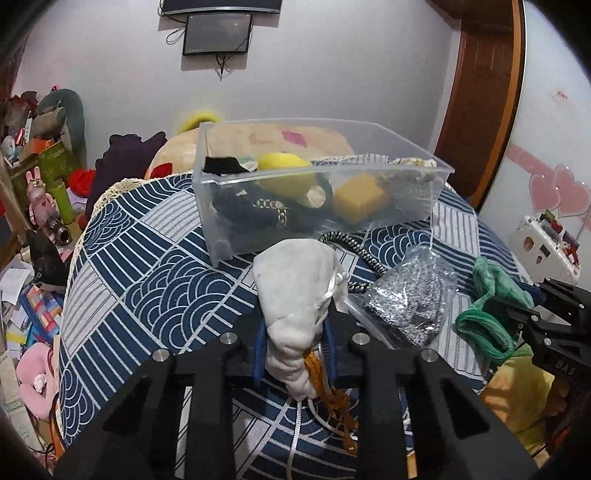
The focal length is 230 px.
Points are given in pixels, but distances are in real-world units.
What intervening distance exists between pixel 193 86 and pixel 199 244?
140.5 cm

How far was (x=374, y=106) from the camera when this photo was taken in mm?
1522

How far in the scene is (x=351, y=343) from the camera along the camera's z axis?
2.90 inches

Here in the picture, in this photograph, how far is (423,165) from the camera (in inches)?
7.80

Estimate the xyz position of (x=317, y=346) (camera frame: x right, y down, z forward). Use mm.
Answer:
(10, 51, 98)

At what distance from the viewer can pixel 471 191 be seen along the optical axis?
153.2 cm

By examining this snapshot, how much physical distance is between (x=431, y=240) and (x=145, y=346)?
0.909 feet

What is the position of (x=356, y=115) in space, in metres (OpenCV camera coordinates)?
(0.473, -0.957, 1.542)

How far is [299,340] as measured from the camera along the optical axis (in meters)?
0.084

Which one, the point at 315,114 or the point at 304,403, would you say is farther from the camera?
the point at 315,114

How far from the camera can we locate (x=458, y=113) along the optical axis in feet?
4.852

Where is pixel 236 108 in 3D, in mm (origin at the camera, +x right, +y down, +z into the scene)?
(-382, -845, 1266)

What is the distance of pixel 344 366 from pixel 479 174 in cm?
214.5

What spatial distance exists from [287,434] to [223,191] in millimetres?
147

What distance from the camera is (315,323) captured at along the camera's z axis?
0.090m

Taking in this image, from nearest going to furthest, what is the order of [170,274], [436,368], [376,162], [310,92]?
1. [436,368]
2. [170,274]
3. [376,162]
4. [310,92]

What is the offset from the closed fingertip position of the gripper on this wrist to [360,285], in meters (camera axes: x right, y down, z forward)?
(0.047, -0.001, 0.027)

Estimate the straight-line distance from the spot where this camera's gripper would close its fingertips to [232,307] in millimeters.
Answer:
49

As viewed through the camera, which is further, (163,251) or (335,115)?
(335,115)

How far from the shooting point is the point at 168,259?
17.2 centimetres

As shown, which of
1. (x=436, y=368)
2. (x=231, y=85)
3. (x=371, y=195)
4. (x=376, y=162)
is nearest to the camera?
(x=436, y=368)

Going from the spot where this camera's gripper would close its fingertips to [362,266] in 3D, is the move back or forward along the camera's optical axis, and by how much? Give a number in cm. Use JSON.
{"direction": "forward", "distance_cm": 5.2}

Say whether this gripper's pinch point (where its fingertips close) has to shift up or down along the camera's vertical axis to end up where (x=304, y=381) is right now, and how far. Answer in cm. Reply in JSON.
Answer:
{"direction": "down", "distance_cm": 3.2}

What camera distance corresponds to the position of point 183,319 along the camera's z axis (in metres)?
0.136

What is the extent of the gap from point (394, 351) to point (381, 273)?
0.349ft

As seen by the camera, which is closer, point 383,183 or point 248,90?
point 383,183

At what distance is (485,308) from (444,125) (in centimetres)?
235.5
